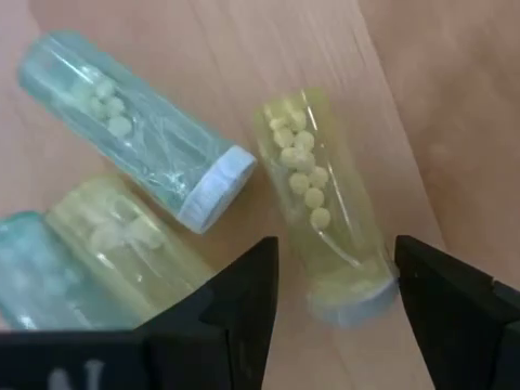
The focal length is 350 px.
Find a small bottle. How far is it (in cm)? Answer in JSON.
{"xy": [186, 164], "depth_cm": 8.5}
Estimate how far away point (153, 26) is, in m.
0.101
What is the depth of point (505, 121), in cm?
10.3
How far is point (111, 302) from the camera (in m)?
0.107
